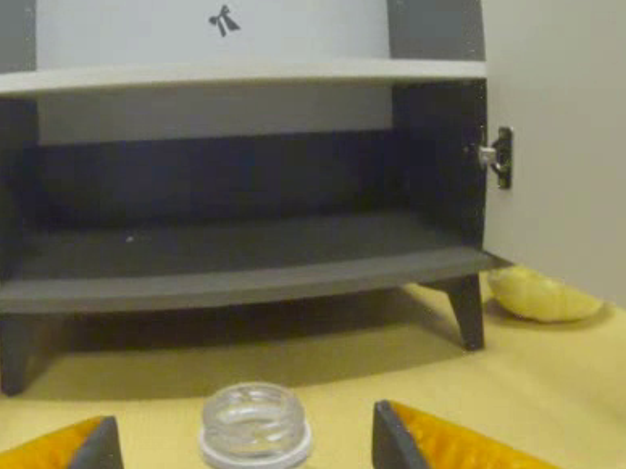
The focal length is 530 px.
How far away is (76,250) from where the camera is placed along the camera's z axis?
1.671ft

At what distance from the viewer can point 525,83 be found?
39.9cm

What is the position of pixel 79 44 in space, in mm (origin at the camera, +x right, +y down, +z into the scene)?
(-295, -272, 567)

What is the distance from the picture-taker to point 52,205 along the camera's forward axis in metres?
0.585

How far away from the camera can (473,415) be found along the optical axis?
448 mm

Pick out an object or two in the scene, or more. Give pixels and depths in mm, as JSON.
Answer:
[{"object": "cabinet", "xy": [231, 265], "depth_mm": 481}]

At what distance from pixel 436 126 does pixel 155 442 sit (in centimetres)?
45.9

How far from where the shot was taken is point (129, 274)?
45.5cm

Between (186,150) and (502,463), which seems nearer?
(502,463)

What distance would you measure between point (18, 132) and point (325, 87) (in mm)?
379

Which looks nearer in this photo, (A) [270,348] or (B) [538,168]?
(B) [538,168]

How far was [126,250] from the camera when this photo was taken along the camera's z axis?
0.517 metres

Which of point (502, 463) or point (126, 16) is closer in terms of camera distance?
point (502, 463)

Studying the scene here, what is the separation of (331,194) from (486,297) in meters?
0.260

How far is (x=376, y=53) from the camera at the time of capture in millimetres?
684

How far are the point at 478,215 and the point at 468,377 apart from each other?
7.51 inches

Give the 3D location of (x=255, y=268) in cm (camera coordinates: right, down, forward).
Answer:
(-5.2, 3.6, 47.7)

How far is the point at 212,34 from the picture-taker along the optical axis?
1.993 ft
